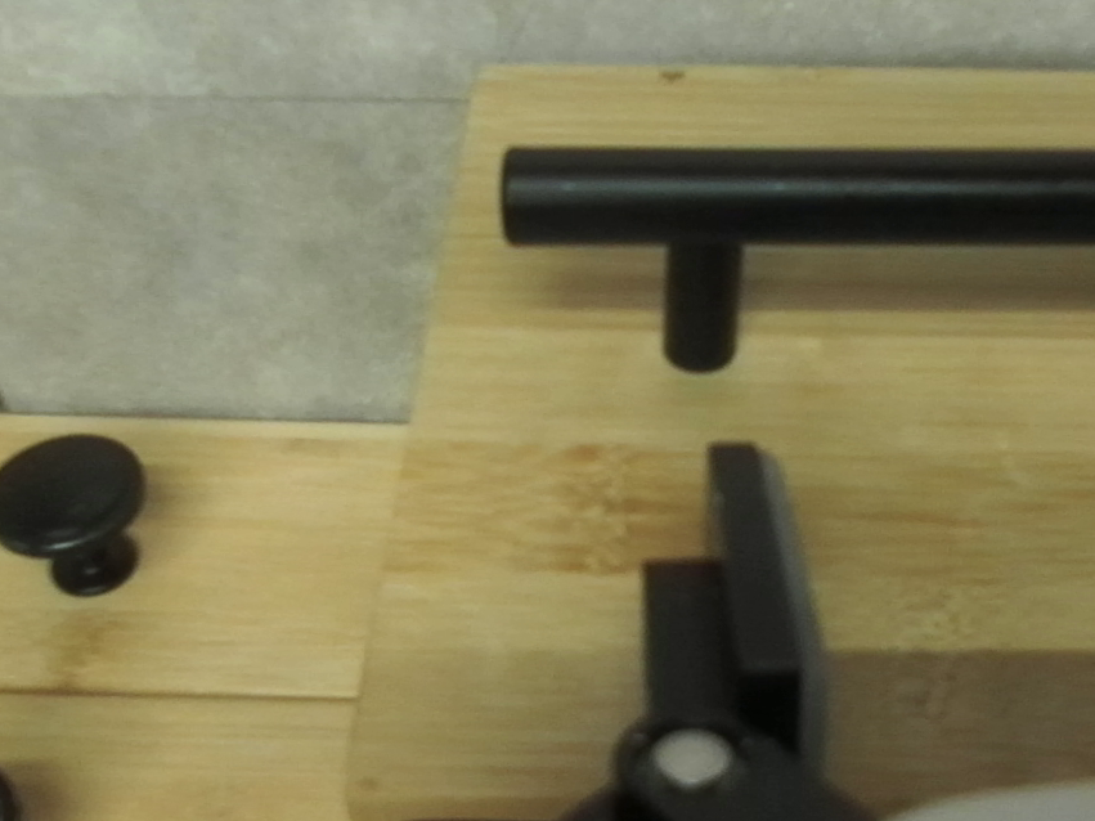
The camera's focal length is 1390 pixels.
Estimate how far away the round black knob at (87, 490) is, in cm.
28.6
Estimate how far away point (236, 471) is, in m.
0.30
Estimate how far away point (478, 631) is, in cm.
15.2
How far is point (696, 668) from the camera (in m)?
0.12
